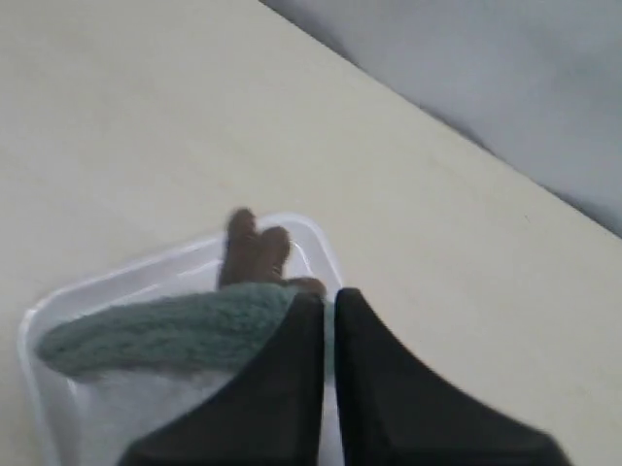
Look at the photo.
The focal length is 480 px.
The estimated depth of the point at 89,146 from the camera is 32.8 cm.
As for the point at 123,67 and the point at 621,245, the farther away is the point at 621,245.
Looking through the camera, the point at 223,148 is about 36.1 cm away.
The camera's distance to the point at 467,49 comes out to 36.2 cm.
